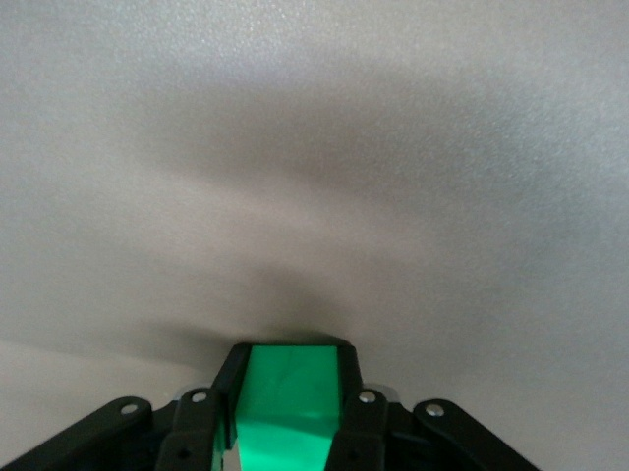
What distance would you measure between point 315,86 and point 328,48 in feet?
0.036

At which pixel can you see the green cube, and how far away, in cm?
(290, 407), 12.6 cm

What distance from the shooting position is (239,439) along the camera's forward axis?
0.125 meters

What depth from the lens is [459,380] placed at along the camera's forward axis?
6.23 inches

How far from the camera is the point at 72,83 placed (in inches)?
4.52

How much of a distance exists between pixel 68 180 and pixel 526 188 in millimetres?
153

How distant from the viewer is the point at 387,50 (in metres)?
0.110

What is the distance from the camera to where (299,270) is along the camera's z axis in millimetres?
139

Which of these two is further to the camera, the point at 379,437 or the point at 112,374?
the point at 112,374

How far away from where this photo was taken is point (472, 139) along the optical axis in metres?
0.120

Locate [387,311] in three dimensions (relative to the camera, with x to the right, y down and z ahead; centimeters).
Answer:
(2.7, 2.7, 14.6)

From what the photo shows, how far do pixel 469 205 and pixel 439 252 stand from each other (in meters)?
0.019

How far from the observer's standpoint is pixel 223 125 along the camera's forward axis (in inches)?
4.69

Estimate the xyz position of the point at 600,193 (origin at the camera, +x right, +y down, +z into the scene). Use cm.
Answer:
(9.4, -1.5, 12.6)

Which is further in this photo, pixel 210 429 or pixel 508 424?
pixel 508 424

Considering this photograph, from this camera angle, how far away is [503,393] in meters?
0.161

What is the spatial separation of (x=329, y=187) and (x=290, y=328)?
2.31 inches
